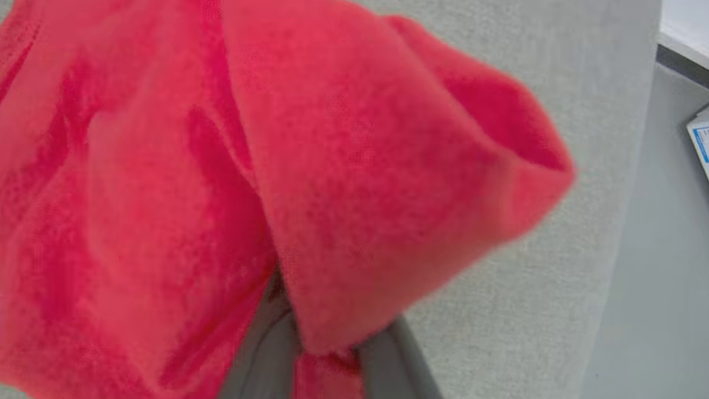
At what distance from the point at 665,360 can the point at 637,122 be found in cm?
64.3

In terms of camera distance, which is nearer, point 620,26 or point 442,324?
point 442,324

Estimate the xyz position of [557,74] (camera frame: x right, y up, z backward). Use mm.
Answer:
(115, 71, -227)

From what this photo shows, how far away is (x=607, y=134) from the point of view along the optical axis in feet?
0.778

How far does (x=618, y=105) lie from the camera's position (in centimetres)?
24.0

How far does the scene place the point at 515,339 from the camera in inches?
8.74

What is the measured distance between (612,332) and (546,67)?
0.582 m

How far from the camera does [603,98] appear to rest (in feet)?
0.777

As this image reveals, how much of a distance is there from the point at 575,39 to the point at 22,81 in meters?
0.275

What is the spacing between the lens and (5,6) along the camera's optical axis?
0.146 metres

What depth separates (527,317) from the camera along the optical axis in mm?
224

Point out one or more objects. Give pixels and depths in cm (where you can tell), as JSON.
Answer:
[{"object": "red shirt", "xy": [177, 178]}, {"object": "table", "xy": [525, 379], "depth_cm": 22.5}]

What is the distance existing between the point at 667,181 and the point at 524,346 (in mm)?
635

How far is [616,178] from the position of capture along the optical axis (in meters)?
0.240

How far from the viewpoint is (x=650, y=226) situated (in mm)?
654

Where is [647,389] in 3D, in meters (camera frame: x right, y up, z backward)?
(0.501, -0.325, -0.651)
